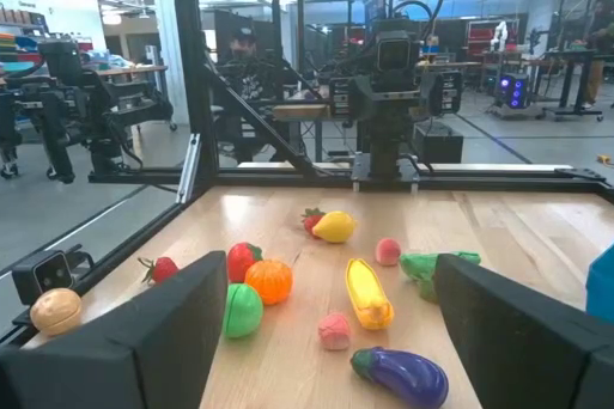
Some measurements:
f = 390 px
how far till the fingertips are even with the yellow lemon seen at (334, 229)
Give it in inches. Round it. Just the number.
15

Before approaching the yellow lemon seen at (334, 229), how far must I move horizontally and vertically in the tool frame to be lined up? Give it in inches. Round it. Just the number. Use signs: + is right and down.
[2, 6]

